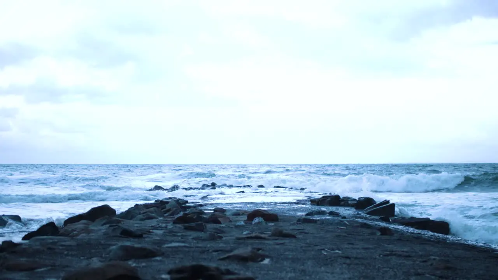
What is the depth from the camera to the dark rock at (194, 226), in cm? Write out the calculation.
Opposite edges: (183, 227), (206, 227)
Actual span parallel to the image plane ≈ 37.1 cm
Span in the image = 206 − 183 = 23 px
Focal length ≈ 400 px
Distance = focal length × actual span ÷ span in the image = 400 × 37.1 ÷ 23 = 645.2 cm
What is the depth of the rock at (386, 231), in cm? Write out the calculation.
Opposite edges: (377, 230), (392, 230)
Actual span parallel to the image plane ≈ 24.9 cm
Span in the image = 392 − 377 = 15 px
Distance = focal length × actual span ÷ span in the image = 400 × 24.9 ÷ 15 = 664.0 cm
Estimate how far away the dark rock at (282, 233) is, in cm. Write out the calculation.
Opposite edges: (270, 233), (296, 235)
Actual span parallel to the image plane ≈ 37.6 cm
Span in the image = √((296 − 270)² + (235 − 233)²) = 26 px
Distance = focal length × actual span ÷ span in the image = 400 × 37.6 ÷ 26 = 578.5 cm
